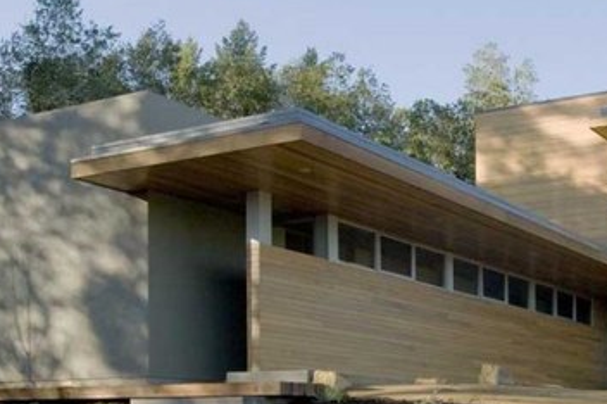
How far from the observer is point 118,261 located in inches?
495

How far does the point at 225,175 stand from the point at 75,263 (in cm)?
258

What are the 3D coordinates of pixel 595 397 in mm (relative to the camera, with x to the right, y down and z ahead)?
(2457, 1649, 9160)

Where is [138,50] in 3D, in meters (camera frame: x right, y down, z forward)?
(-4.20, -3.88, 30.16)

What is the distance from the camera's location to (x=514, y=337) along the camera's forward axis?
16.4 metres

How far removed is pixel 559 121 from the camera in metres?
21.4

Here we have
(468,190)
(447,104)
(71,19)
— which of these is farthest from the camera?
(447,104)

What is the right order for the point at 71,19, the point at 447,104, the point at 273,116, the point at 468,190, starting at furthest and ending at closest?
1. the point at 447,104
2. the point at 71,19
3. the point at 468,190
4. the point at 273,116

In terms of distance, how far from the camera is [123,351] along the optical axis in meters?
12.4

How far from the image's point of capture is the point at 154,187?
12106 mm

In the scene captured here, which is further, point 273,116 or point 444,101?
point 444,101

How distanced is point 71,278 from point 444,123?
71.2ft

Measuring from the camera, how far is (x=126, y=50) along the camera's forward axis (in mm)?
29905

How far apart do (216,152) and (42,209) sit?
3.87 m

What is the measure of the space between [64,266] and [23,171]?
1348 mm

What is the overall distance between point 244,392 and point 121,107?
4.74 meters

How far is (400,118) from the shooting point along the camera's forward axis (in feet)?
111

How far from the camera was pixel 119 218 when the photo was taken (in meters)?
12.6

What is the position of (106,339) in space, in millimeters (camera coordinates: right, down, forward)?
(-2146, 1512, 12593)

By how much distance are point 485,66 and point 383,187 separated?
2867 cm

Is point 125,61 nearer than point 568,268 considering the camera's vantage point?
No

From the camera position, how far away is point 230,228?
44.2 feet
